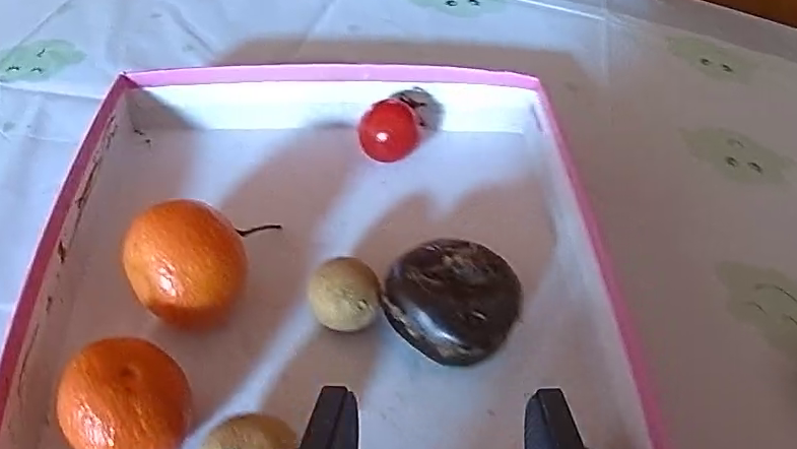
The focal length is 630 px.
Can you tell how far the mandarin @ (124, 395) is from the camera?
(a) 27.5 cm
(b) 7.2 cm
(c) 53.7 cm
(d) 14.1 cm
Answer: (d) 14.1 cm
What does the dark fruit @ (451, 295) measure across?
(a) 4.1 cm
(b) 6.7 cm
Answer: (a) 4.1 cm
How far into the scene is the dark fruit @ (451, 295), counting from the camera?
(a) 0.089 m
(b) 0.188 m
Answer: (b) 0.188 m
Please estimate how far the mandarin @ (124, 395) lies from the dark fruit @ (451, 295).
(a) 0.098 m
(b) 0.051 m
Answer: (a) 0.098 m
